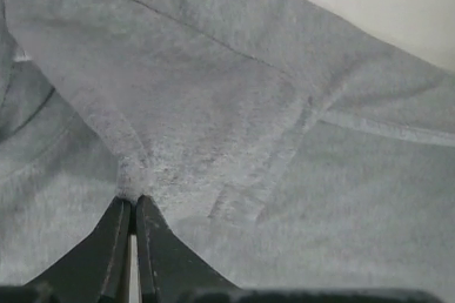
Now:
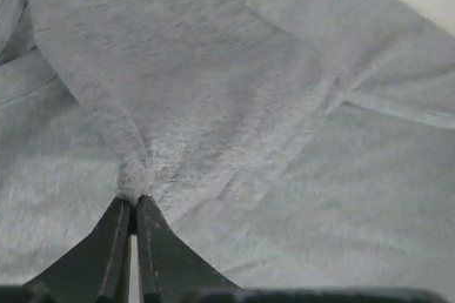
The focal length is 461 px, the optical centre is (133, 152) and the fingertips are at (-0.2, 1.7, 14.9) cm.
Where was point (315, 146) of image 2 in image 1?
[299, 186]
